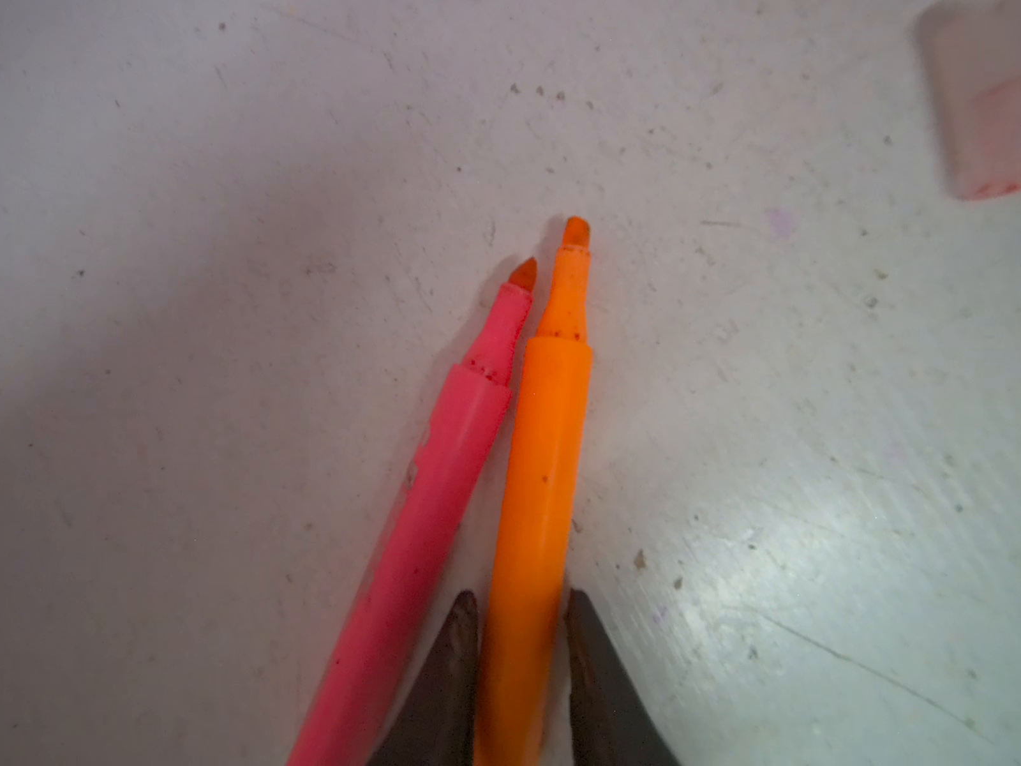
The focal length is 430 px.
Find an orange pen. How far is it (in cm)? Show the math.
Location: (542, 469)
Opposite edges: (505, 488), (573, 498)
Span in the image = √((573 − 505)² + (498 − 488)²) = 69 px
Real span ≈ 1.4 cm
Depth = focal length × real span ÷ span in the image = 430 × 1.4 ÷ 69 = 8.7 cm
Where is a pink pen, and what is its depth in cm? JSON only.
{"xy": [338, 735], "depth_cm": 9.0}
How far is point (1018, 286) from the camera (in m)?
0.09
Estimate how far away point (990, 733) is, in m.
0.09
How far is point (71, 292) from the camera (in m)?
0.11
